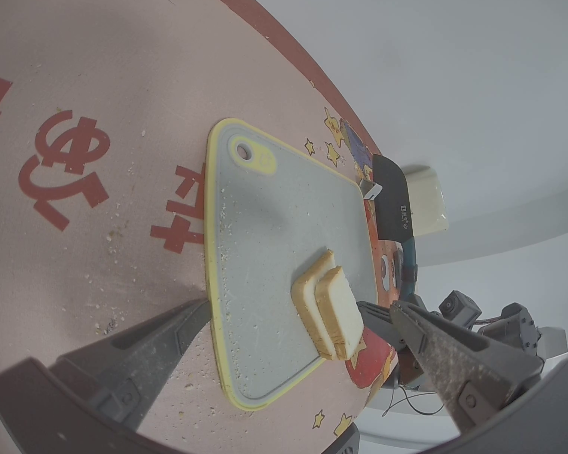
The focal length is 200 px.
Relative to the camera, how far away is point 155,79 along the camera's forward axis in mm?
88

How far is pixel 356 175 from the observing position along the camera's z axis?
0.32m

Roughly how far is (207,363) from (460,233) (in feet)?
4.99

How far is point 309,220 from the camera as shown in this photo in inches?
7.00

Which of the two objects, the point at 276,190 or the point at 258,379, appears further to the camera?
the point at 276,190

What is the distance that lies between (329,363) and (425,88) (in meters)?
0.56

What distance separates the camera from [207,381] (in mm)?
86

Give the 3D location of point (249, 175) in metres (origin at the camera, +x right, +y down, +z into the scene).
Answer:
(-0.024, -0.035, 0.132)

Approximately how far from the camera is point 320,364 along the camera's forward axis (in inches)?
6.01

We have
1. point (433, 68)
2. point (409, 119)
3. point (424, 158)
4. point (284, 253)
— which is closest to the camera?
point (284, 253)

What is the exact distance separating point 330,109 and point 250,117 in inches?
8.46

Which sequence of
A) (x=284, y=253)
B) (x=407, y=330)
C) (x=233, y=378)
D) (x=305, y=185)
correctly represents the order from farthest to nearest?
(x=305, y=185) > (x=284, y=253) > (x=233, y=378) > (x=407, y=330)

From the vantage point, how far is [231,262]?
0.367 feet

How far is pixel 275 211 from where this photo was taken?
0.15 m

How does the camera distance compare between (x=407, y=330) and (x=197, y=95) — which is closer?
(x=407, y=330)

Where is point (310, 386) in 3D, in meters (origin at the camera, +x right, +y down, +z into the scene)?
(0.021, 0.138, 0.141)

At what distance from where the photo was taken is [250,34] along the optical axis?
16.6cm

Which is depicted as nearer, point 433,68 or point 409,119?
point 433,68

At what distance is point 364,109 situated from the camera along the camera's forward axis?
414 mm

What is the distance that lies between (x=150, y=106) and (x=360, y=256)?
0.27m

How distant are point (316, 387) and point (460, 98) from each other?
0.65 metres

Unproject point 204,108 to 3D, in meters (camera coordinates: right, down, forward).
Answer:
(-0.055, -0.080, 0.114)

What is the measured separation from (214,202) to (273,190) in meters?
0.05
